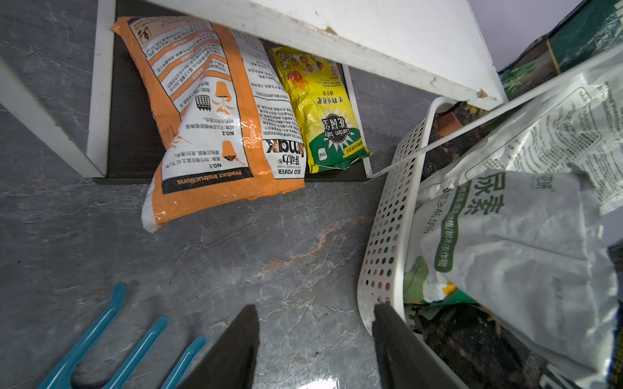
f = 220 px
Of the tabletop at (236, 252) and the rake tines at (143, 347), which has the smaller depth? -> rake tines
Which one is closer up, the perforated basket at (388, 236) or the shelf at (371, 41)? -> shelf
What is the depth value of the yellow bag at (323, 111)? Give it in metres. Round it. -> 0.26
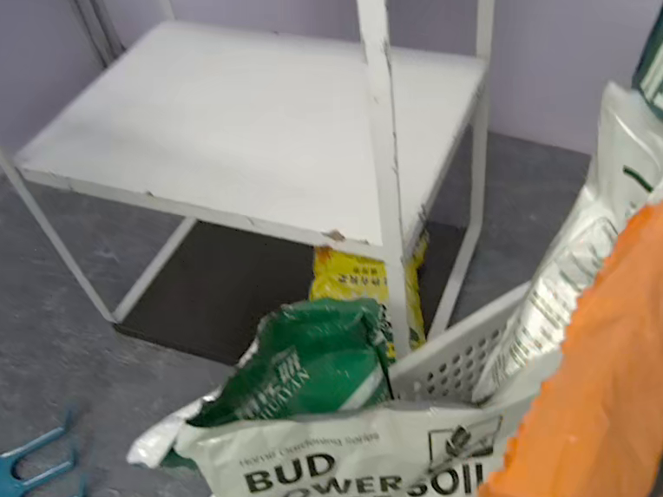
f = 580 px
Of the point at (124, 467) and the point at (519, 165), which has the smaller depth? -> point at (124, 467)
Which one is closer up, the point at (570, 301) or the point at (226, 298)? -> point at (570, 301)
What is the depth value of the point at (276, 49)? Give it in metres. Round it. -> 0.51
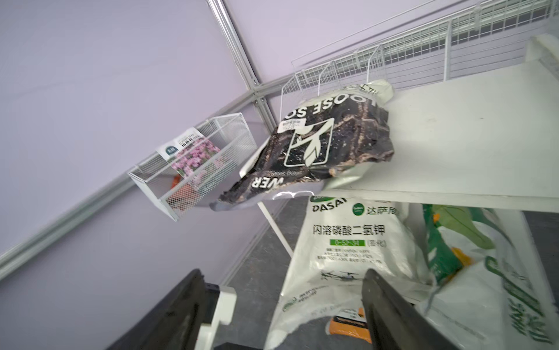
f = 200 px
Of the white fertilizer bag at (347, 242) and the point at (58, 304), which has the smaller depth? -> white fertilizer bag at (347, 242)
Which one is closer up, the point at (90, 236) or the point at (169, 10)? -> point at (90, 236)
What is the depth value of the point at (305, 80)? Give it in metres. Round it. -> 0.57
